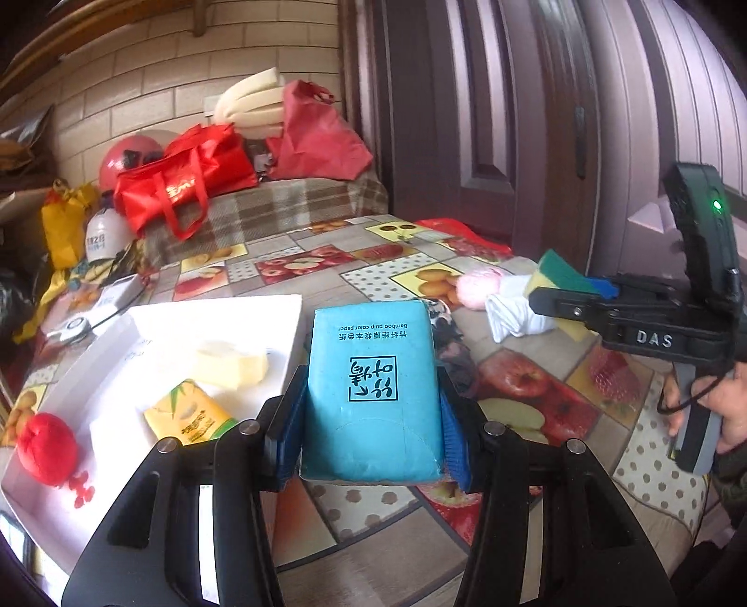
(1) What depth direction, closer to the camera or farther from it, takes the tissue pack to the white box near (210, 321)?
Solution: Farther.
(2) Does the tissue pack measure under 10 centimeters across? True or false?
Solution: True.
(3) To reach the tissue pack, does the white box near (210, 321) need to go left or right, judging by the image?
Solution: Right.
